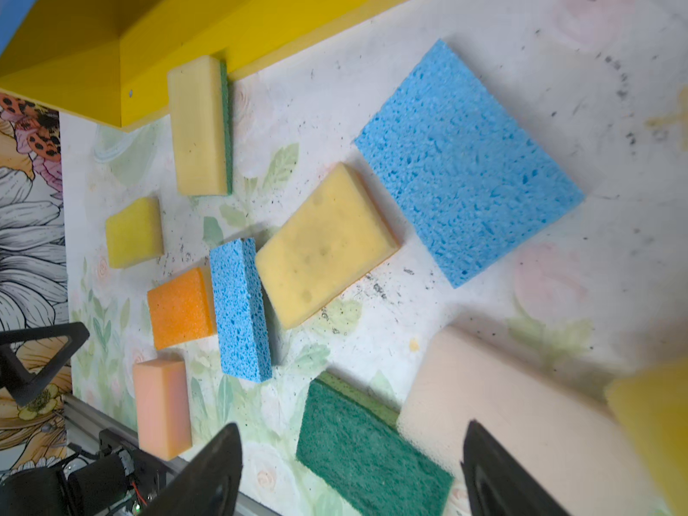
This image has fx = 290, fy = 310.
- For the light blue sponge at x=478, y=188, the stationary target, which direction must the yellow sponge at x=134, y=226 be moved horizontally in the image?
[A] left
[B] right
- B
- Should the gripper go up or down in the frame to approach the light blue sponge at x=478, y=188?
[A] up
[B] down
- A
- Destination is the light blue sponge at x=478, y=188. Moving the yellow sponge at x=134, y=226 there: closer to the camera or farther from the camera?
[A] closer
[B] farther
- A
